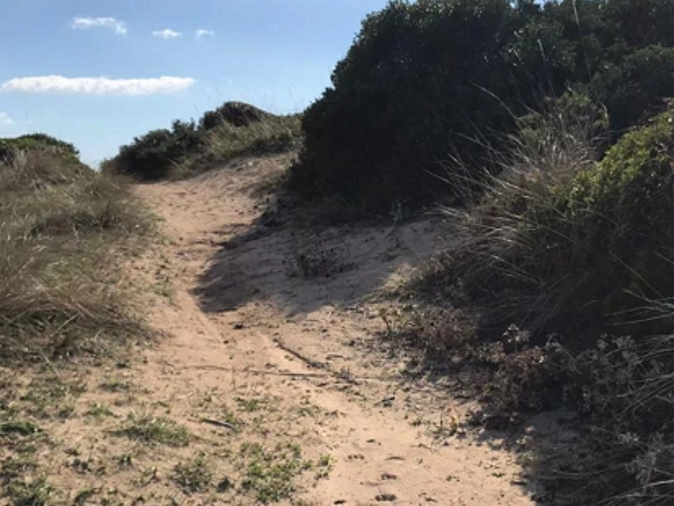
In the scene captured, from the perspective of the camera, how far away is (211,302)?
26.4 feet

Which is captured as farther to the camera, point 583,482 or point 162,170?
point 162,170

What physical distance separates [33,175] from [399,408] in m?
9.65

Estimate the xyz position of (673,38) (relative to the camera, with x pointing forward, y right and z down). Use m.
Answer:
(10.37, 3.77, -2.39)

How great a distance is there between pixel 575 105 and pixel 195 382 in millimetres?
4701

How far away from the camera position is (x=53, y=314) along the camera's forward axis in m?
6.36

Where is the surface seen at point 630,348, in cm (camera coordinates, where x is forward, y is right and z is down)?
(484, 159, 52)

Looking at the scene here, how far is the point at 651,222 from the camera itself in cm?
556

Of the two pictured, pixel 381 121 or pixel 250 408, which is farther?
pixel 381 121

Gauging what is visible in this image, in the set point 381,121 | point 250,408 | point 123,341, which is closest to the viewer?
point 250,408

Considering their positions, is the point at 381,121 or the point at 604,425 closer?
the point at 604,425

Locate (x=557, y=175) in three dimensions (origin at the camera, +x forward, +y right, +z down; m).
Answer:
(6.99, 1.69, -0.59)

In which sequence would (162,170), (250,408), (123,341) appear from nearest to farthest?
1. (250,408)
2. (123,341)
3. (162,170)

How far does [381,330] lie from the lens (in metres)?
6.71

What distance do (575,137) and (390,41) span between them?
3650 mm

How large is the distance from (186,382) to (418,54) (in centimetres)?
587

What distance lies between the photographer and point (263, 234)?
1049cm

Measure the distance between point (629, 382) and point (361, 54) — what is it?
23.3ft

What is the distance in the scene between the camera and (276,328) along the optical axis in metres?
7.11

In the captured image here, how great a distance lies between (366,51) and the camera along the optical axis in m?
10.9

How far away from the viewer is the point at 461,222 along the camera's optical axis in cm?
760

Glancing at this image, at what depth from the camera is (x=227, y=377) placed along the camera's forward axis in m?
6.00

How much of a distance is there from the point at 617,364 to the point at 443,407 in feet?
3.54
